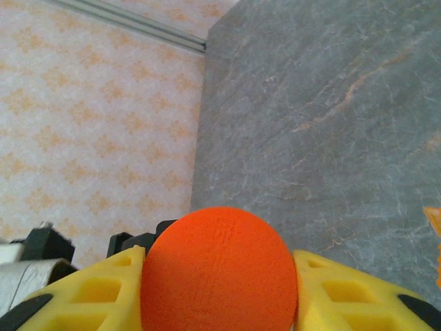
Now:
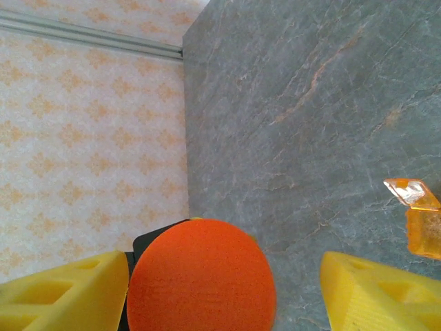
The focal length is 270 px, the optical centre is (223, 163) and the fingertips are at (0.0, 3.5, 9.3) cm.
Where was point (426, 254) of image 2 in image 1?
out of view
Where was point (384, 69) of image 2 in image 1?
[432, 91]
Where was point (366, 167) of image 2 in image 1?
[395, 191]
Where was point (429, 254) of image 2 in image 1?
out of view
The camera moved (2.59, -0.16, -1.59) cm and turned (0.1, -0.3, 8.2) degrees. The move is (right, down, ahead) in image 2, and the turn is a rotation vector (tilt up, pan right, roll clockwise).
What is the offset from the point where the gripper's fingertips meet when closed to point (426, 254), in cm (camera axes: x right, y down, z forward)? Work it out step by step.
In image 1: out of view, so can't triangulate
Estimated depth ≈ 22.0 cm
Right of the camera ≈ 16.7 cm
Down from the camera ≈ 7.5 cm
Offset = (right, down, depth) − fingertips = (16.7, 7.5, 22.0) − (0.0, 3.5, 9.3) = (16.7, 4.0, 12.7) cm
Between the fingers? no
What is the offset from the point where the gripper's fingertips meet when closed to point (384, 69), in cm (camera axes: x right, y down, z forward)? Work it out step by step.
In image 1: (432, 91)
Lens distortion: small
Without the rotation = (432, 91) rotated by (-0.1, 0.3, -8.2) degrees = (422, 62)
Parallax in x = 422 − 384 = 38 px
Pixels from centre = 422 − 223 = 199 px
Depth = (focal length × move right − pixels from centre × move ahead) ÷ parallax = (270 × 2.59 − 199 × (-1.59)) ÷ 38 = (699.3 − (-316.41)) ÷ 38 = 1015.71 ÷ 38 = 26.7 cm
Right of the camera ≈ 16.1 cm
Down from the camera ≈ -9.4 cm
Offset = (right, down, depth) − fingertips = (16.1, -9.4, 26.7) − (0.0, 3.5, 9.3) = (16.1, -12.9, 17.4) cm
Between the fingers? no
